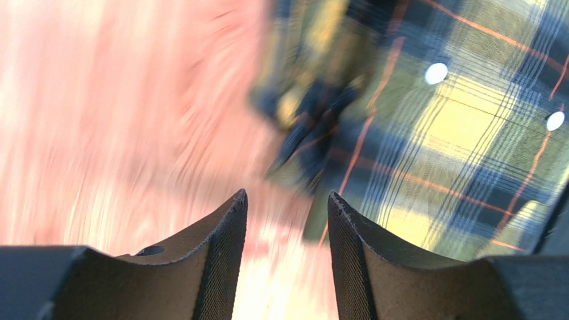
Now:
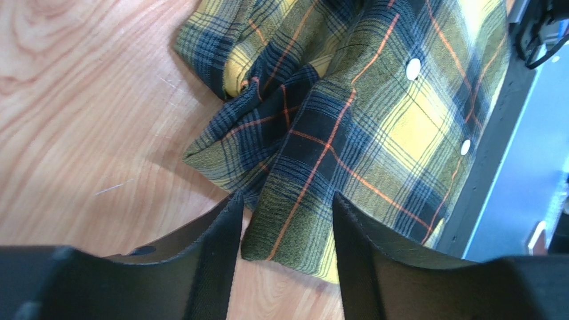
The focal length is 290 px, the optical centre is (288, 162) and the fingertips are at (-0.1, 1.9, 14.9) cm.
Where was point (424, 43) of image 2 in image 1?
[446, 42]
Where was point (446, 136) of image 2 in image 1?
[509, 119]
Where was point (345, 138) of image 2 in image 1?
[378, 145]
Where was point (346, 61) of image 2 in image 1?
[361, 89]
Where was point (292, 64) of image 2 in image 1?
[336, 89]
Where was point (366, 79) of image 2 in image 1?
[386, 96]
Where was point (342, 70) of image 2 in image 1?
[358, 97]
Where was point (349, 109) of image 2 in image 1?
[373, 124]
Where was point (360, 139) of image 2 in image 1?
[395, 143]
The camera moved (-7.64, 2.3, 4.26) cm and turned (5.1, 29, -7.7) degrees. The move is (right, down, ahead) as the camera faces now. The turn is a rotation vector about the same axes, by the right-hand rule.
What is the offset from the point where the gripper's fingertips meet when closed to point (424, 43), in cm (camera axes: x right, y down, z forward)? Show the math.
In image 1: (446, 42)
Lens distortion: small
With the camera's turn undone = (446, 42) rotated by (-5.1, -29, 7.7) degrees = (295, 94)
Shift in x = 295 − 424 = -129 px
Pixels from centre = 295 − 288 = 7 px
Depth = (focal length × move right − pixels from centre × move ahead) ÷ shift = (290 × (-7.64) − 7 × 4.26) ÷ (-129) = (-2215.6 − 29.82) ÷ (-129) = -2245.42 ÷ (-129) = 17.4 cm
Right of the camera ≈ 8.3 cm
Down from the camera ≈ -7.3 cm
Offset = (right, down, depth) − fingertips = (8.3, -7.3, 17.4) − (-0.1, 1.9, 14.9) = (8.4, -9.2, 2.5) cm
Between the fingers? no
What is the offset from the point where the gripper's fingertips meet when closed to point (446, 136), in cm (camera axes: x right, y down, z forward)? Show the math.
In image 1: (509, 119)
Lens distortion: small
With the camera's turn undone = (509, 119) rotated by (-5.1, -29, 7.7) degrees = (331, 167)
Shift in x = 331 − 446 = -115 px
Pixels from centre = 331 − 288 = 43 px
Depth = (focal length × move right − pixels from centre × move ahead) ÷ shift = (290 × (-7.64) − 43 × 4.26) ÷ (-115) = (-2215.6 − 183.18) ÷ (-115) = -2398.78 ÷ (-115) = 20.9 cm
Right of the camera = (x − centre x) × depth ÷ focal length = (446 − 288) × 20.9 ÷ 290 = 11.4 cm
Down from the camera = (y − centre y) × depth ÷ focal length = (136 − 162) × 20.9 ÷ 290 = -1.9 cm
Offset = (right, down, depth) − fingertips = (11.4, -1.9, 20.9) − (-0.1, 1.9, 14.9) = (11.5, -3.8, 6.0) cm
Between the fingers? no
